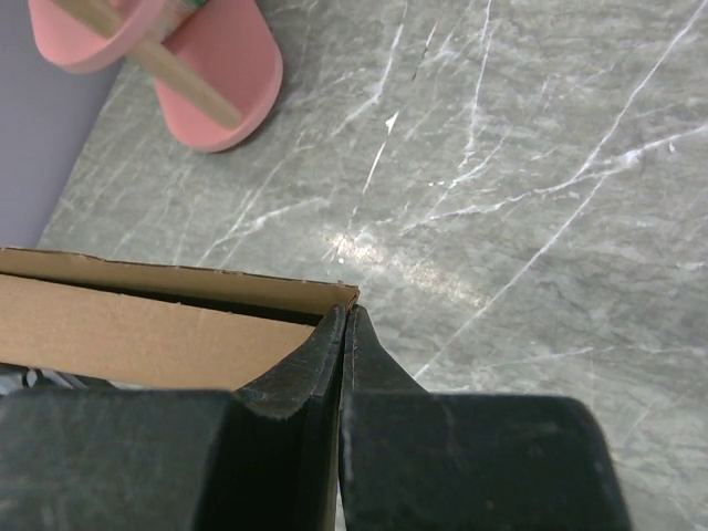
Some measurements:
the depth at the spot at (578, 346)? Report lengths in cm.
That's 35.7 cm.
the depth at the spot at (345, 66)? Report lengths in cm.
That's 51.8 cm.
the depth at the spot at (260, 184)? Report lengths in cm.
That's 52.7 cm.
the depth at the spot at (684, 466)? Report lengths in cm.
That's 31.3 cm.
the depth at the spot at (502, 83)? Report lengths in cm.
That's 43.5 cm.
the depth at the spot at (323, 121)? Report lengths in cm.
That's 51.2 cm.
